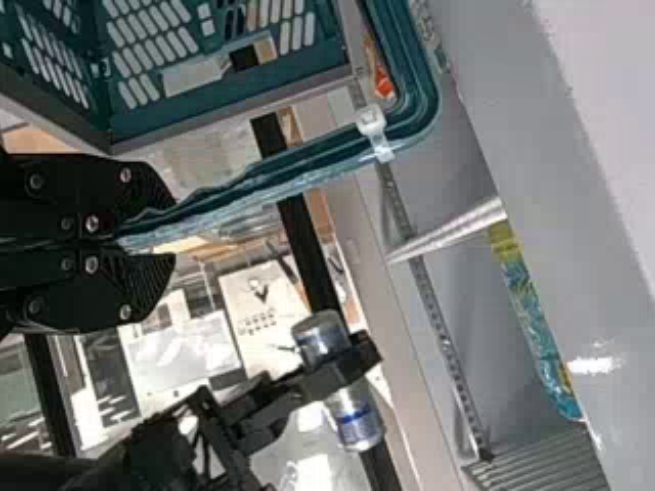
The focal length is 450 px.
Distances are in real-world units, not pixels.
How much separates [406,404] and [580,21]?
577 millimetres

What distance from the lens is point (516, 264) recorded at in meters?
0.350

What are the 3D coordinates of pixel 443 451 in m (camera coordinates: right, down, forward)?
(0.154, 0.274, 0.593)

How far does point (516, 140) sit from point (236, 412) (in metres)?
0.394

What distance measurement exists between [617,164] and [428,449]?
58.7cm

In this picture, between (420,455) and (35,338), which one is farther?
(35,338)

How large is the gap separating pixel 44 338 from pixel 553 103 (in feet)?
2.774

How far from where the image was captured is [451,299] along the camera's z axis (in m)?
0.606

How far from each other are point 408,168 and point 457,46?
49.6cm

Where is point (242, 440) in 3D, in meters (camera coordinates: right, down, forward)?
(-0.083, 0.191, 0.432)

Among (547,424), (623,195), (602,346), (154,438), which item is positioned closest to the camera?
(623,195)

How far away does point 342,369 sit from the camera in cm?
41.1

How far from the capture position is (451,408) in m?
0.590

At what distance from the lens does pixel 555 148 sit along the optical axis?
0.107 metres

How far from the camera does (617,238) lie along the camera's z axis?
9.6cm

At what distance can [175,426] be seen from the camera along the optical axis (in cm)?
46.3

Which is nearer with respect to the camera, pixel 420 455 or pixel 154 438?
pixel 154 438

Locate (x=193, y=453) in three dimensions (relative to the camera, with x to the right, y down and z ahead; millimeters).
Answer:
(-140, 218, 461)

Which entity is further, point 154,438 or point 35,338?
point 35,338

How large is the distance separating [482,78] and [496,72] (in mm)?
10

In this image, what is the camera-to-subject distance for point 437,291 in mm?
606

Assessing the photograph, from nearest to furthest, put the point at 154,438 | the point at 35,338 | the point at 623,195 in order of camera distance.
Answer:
the point at 623,195 < the point at 154,438 < the point at 35,338

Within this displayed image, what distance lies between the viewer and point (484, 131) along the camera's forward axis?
143mm
